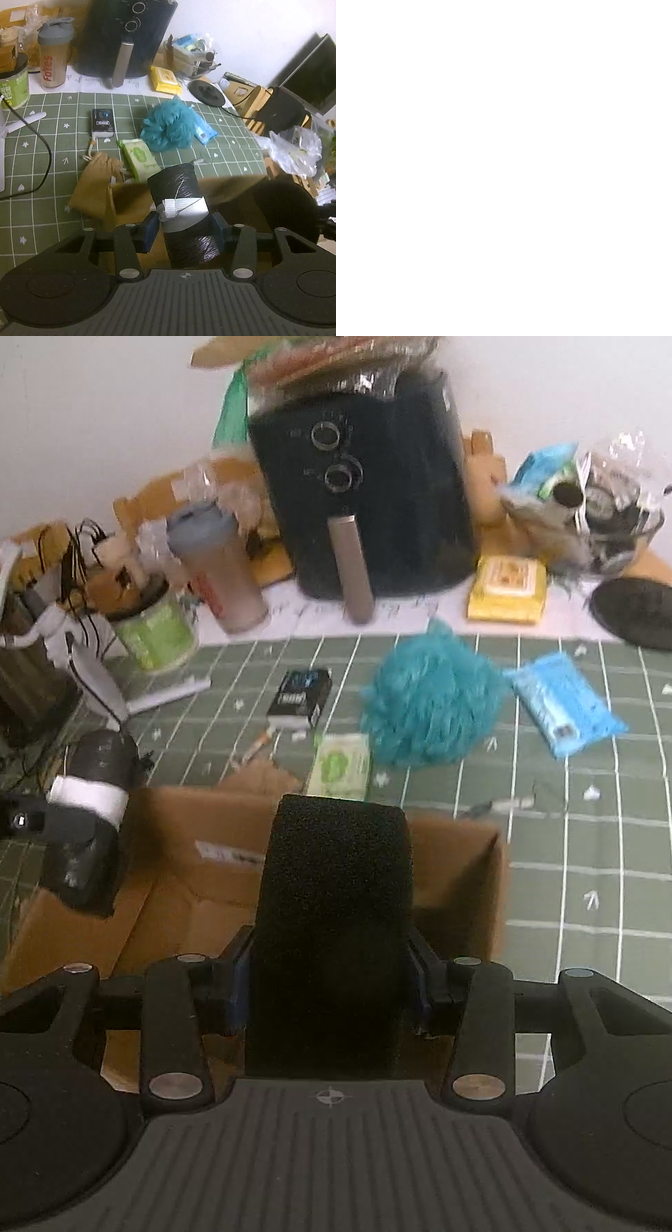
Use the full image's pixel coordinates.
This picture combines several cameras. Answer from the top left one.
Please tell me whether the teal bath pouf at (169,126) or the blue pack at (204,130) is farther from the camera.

The blue pack

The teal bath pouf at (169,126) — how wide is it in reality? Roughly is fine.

12 centimetres

